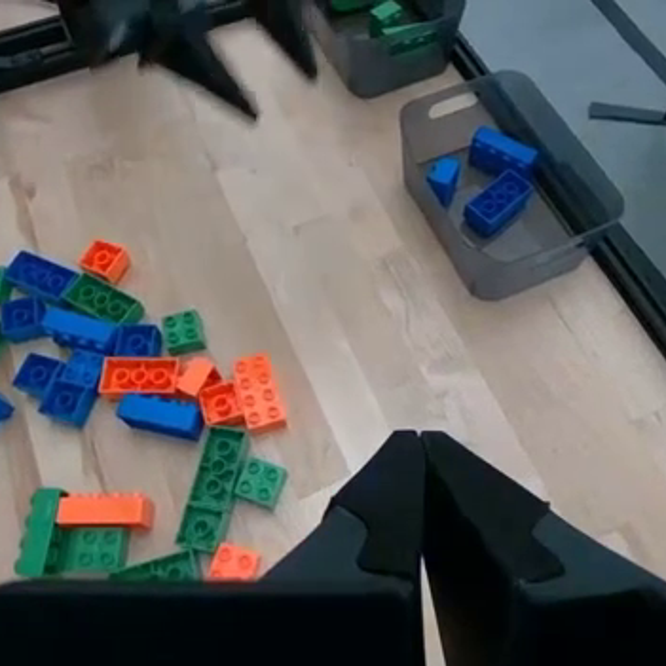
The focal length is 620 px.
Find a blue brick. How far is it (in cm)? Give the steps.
Pixel: (166, 416)
Edges: (118, 406), (202, 424)
Apparent size = sqrt((202 - 118)^2 + (424 - 406)^2) = 86 px
Physical size ≈ 7.1 cm
Depth = focal length * physical size / apparent size = 620 * 7.1 / 86 = 51.2 cm
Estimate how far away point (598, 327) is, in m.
0.565
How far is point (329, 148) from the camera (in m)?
0.654
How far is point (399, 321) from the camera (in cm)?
56.7
